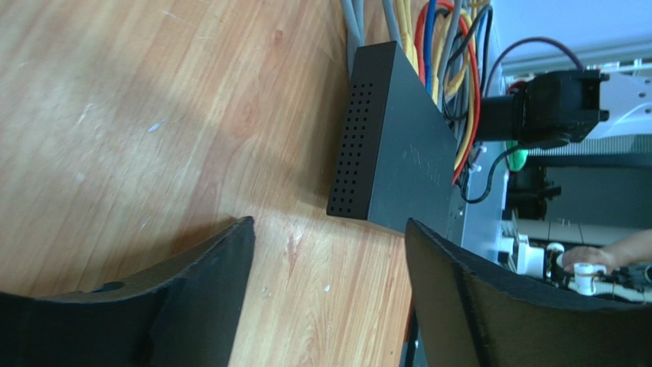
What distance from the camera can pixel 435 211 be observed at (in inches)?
10.34

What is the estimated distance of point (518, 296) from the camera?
6.7cm

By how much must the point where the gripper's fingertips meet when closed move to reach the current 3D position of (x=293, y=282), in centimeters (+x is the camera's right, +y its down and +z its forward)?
(-2.0, 3.5, 3.4)

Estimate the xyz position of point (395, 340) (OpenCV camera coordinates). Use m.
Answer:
(0.059, 0.144, 0.306)

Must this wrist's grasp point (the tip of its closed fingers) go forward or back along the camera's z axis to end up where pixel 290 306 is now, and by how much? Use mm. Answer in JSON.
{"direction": "forward", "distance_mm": 32}

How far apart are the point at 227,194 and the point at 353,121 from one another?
7.8cm

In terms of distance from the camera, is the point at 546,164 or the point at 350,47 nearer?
the point at 350,47

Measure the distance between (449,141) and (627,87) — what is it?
0.24 m

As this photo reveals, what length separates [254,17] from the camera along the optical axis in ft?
0.50

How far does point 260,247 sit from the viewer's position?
0.530ft

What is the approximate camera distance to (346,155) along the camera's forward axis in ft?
0.58

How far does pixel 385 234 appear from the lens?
0.28 m

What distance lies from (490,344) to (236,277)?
0.09 m

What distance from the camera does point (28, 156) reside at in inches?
3.52

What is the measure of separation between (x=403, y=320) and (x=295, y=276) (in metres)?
0.18

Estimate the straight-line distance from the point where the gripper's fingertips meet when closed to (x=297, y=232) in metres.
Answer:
0.04

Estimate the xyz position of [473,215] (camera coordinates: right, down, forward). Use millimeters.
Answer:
(238, 50, 553)

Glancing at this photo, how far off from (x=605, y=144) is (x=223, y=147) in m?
4.86

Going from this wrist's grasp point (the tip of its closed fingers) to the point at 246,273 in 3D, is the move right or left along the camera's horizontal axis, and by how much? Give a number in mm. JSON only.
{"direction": "left", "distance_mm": 34}

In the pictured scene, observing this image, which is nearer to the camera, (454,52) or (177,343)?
(177,343)

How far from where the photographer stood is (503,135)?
43.8 centimetres

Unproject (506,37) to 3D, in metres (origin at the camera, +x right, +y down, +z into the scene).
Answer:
(0.384, -0.326, 0.717)

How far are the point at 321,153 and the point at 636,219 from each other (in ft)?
15.21

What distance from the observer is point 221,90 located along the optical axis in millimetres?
140

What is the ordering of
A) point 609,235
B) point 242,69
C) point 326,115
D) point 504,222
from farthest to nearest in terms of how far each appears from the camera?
point 609,235 → point 504,222 → point 326,115 → point 242,69

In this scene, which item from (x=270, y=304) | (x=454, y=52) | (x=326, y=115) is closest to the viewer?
(x=270, y=304)
